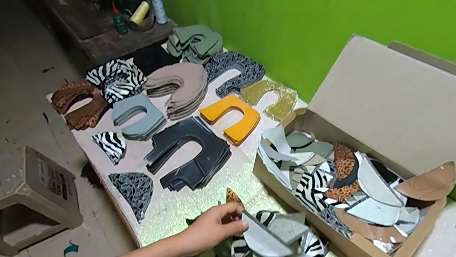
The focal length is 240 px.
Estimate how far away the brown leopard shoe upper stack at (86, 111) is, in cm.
73.8
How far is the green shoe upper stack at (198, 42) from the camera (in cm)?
88.1
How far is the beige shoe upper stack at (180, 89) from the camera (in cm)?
76.4
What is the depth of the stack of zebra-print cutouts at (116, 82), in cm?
78.2
